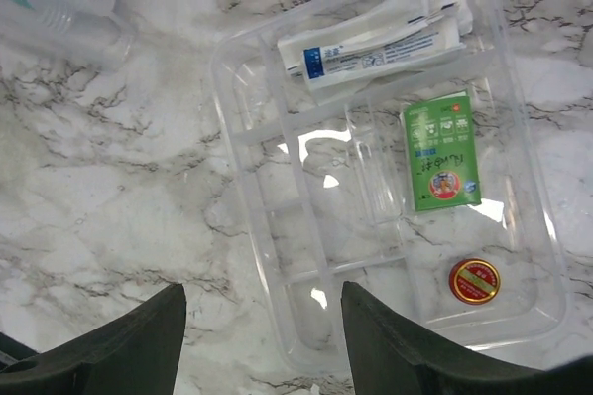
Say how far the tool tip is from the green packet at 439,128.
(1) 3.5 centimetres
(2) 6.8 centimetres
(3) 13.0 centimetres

(3)

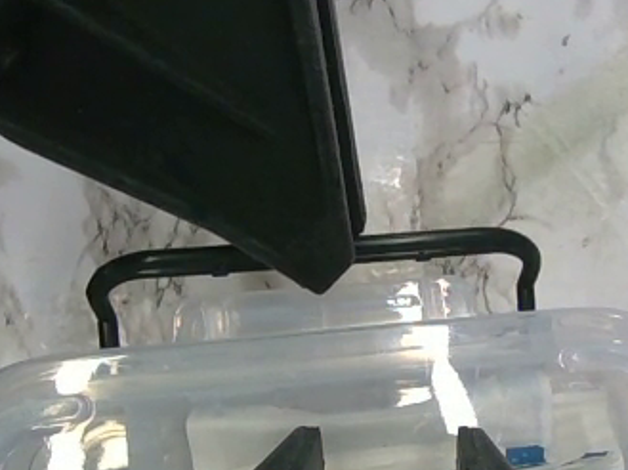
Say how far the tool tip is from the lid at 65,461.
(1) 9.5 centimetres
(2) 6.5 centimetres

(2)

